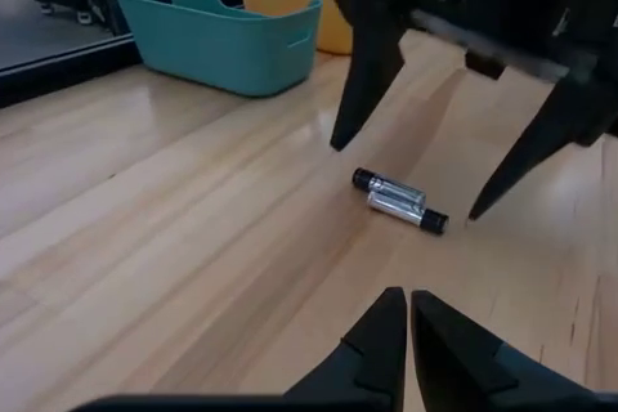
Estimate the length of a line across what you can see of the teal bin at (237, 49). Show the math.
Actual span ≈ 14.2 cm
Edges: (137, 44), (314, 49)
Span in pixels = sqrt((314 - 137)^2 + (49 - 44)^2) = 177 px
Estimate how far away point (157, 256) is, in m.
0.187
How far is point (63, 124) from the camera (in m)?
0.276
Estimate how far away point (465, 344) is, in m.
0.073
